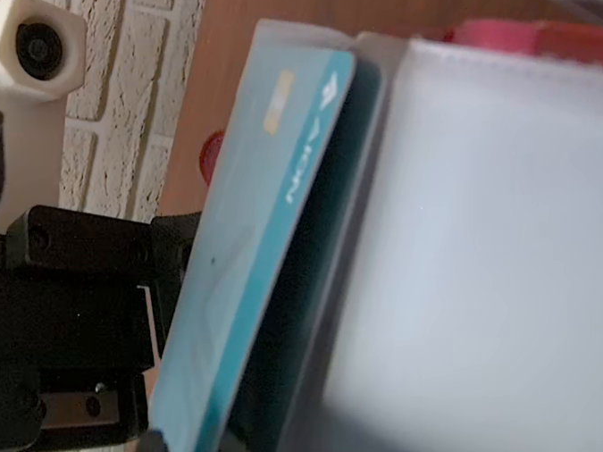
How much distance separates the camera from the teal credit card @ (249,245) (centimetres)? 9.6 cm
How much deeper does the surface at (98,58) sit in the image than the surface at (89,289) (centimetres)? 32.8 cm
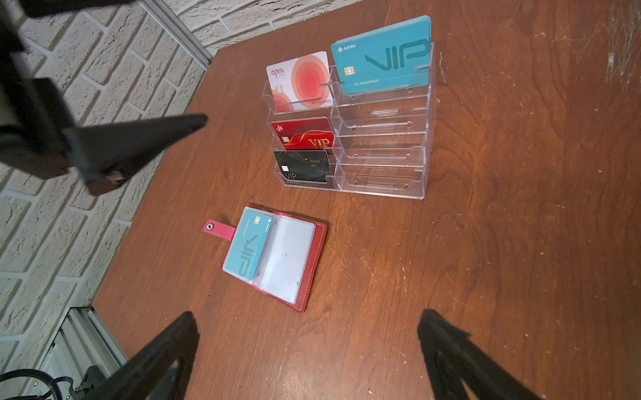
How much distance separates the camera from the open card holder @ (313,256) (centimetres)? 28.3 cm
How much deeper does the surface at (240,272) sit in the image than the surface at (453,328) (centimetres)? 23.8 cm
